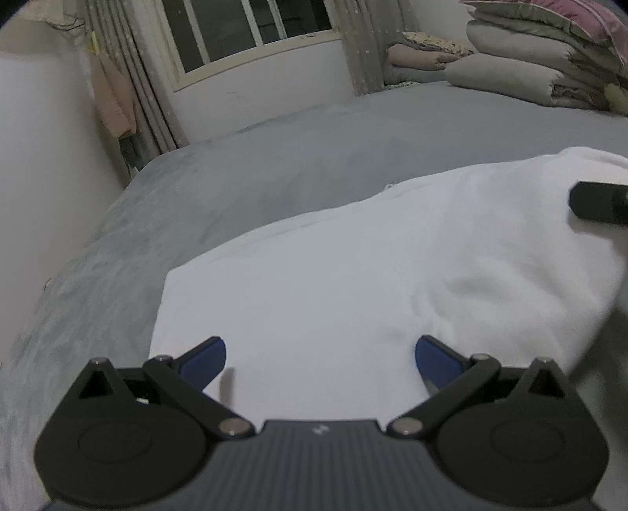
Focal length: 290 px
Looking through the camera, the point at [401, 70] is about 170cm away.
The depth of the point at [300, 341] minus the depth of the point at [424, 415] comes out to 11cm.
Of the point at [236, 80] and the point at [312, 152], the one in front from the camera's view is the point at [312, 152].
Out of the point at [378, 93] and the point at [138, 71], closest to the camera is the point at [378, 93].
Going straight from the point at [236, 80] to the point at [424, 415] covers 243cm.
Measured in 3D, the distance from the point at [378, 93] to the point at [138, 71] is 175cm.
